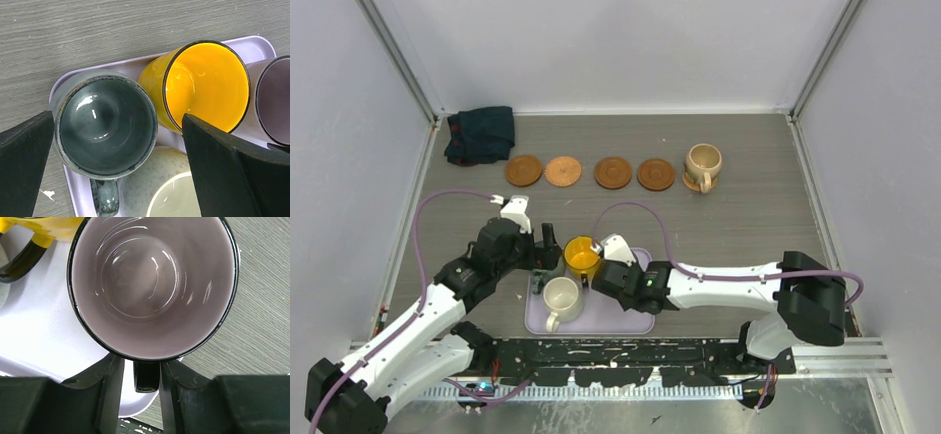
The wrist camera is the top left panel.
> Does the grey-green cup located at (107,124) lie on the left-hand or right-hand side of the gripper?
left
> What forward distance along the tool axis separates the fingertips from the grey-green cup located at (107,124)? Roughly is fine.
0.04 meters
